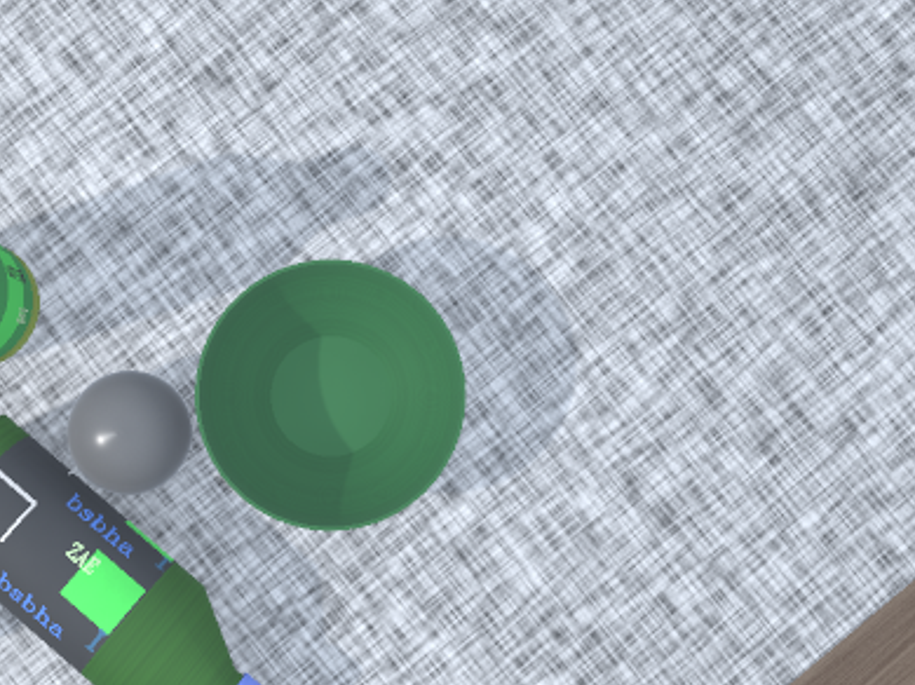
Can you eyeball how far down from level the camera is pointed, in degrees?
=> 84
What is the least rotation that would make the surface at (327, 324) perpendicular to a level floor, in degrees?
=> 40
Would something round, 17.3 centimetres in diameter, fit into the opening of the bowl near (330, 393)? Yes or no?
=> No.
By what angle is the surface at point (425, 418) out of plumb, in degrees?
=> 33
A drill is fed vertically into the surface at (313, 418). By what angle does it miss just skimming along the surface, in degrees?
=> 90
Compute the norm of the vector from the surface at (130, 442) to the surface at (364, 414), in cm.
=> 11.5
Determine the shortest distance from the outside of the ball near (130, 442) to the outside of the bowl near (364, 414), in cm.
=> 1.0
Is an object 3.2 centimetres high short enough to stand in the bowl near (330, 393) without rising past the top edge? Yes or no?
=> Yes.
